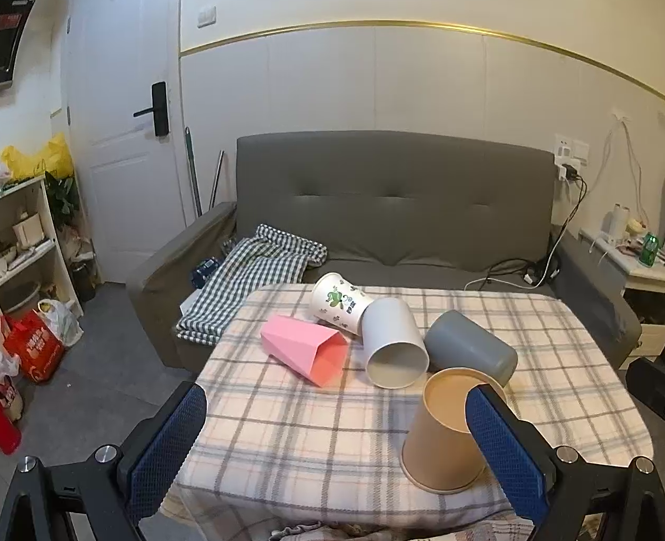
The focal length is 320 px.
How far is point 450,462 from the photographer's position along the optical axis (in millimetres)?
212

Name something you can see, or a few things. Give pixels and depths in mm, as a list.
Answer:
- pink faceted cup (305, 350): 341 mm
- grey cup (473, 347): 323 mm
- brown paper cup (444, 440): 208 mm
- checked cloth (252, 276): 923 mm
- printed white cup (339, 303): 424 mm
- grey sofa (400, 197): 1049 mm

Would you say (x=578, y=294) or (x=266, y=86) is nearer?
(x=578, y=294)

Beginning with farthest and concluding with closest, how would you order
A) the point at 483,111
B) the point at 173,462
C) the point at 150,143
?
the point at 150,143 > the point at 483,111 > the point at 173,462

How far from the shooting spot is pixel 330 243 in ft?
3.72

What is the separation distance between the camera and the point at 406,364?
1.152ft

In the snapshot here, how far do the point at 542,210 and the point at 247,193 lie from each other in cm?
107.0

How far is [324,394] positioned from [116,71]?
1.74m

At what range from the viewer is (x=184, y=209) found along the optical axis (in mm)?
1387

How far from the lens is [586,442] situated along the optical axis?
23.8cm

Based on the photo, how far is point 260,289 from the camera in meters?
0.56

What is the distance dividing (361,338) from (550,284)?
0.88 metres

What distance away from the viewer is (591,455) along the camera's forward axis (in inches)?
8.71

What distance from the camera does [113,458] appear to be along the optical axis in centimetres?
5.7

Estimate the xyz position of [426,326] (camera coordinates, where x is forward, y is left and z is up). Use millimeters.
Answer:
(457, -139, -82)

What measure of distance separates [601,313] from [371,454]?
77.9cm

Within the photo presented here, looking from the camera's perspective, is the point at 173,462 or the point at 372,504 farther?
the point at 372,504

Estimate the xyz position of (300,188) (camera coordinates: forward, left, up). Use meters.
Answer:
(1.111, 0.112, 0.289)
